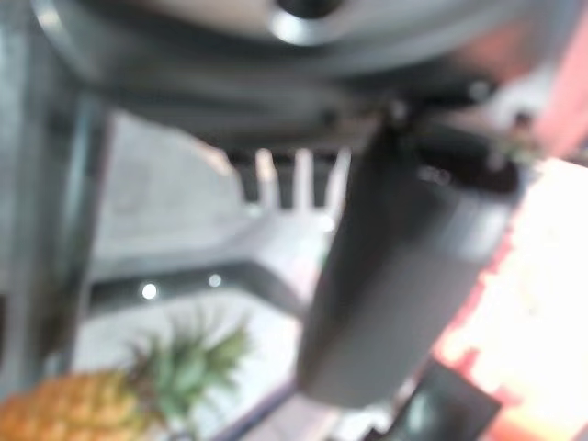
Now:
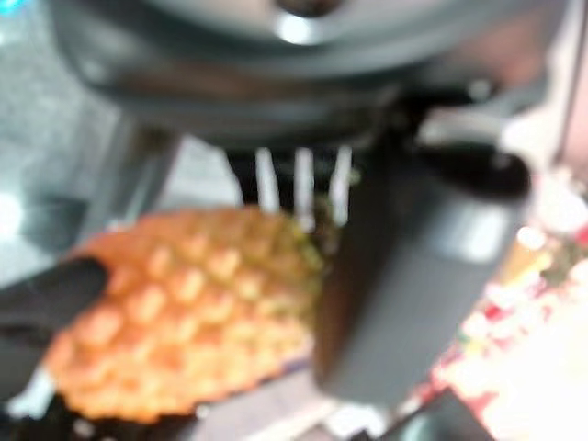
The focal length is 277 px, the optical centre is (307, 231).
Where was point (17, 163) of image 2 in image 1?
out of view
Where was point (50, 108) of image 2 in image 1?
out of view
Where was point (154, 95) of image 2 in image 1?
on the gripper
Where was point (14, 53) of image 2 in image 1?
out of view
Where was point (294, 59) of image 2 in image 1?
moved
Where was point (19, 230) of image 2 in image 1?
out of view
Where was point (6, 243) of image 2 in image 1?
out of view
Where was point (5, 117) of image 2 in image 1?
out of view
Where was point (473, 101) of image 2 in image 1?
on the gripper
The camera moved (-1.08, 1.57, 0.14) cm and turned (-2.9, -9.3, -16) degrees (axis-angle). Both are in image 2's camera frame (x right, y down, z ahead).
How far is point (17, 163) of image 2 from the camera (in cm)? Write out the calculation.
Match in image 1: out of view, so can't triangulate
Depth by eye ≈ 40.6 cm
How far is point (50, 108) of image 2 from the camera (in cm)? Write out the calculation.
Match in image 1: out of view, so can't triangulate
Depth by eye ≈ 38.5 cm
